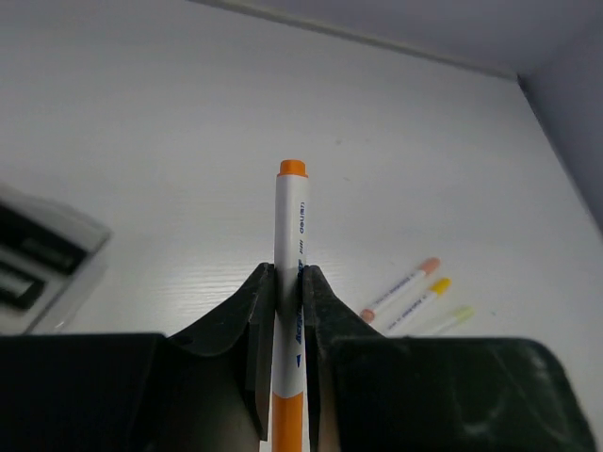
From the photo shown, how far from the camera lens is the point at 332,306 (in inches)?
3.83

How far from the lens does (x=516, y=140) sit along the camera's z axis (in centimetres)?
63.4

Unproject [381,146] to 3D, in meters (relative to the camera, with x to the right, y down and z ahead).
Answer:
(0.100, -0.111, 0.479)

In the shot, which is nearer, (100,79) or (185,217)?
(185,217)

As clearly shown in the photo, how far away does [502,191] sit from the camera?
0.55 m

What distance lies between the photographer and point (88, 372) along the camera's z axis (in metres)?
0.03

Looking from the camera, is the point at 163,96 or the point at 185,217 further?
the point at 163,96

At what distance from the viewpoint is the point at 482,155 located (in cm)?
56.9

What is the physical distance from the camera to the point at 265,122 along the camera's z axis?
416mm

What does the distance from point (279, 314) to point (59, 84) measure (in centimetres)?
33.7

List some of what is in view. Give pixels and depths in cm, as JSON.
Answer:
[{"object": "orange-tipped pen", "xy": [290, 217], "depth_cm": 14.3}]

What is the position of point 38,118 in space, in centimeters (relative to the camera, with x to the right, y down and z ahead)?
(-22.8, -9.7, 31.3)

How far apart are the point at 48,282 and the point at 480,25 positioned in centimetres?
70.8

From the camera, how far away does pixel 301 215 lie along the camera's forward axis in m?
0.14

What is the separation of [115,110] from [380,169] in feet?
0.98

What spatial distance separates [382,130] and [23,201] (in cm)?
40.4

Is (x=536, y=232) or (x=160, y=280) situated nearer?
(x=160, y=280)

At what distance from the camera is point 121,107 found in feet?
1.15
